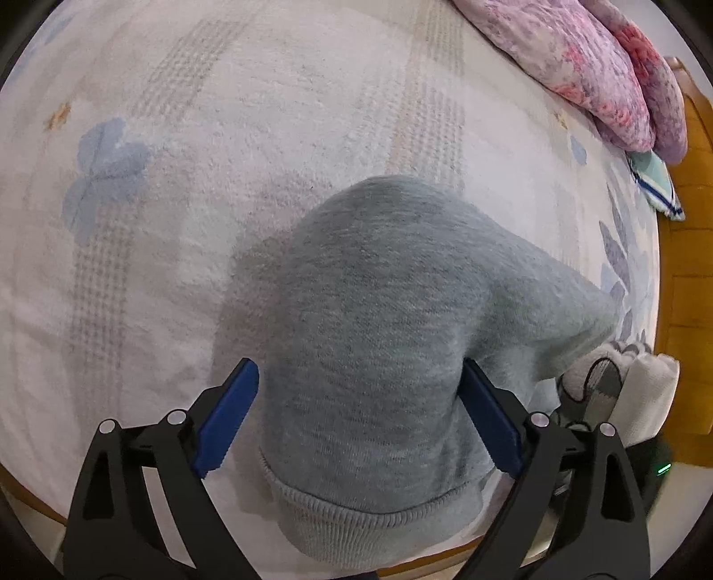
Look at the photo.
point-to-point distance the grey-green fleecy knit sweatshirt at pixel (392,321)–the spot at pixel (273,211)	10 centimetres
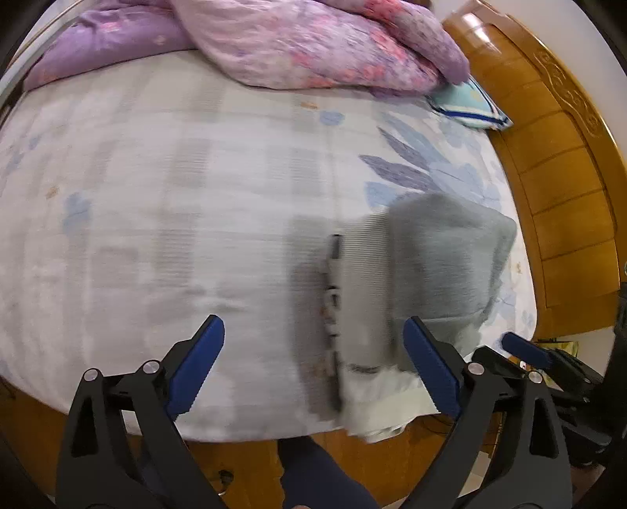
point-to-point distance the spot at pixel (195,328)–the bed sheet at pixel (195,215)	18 centimetres
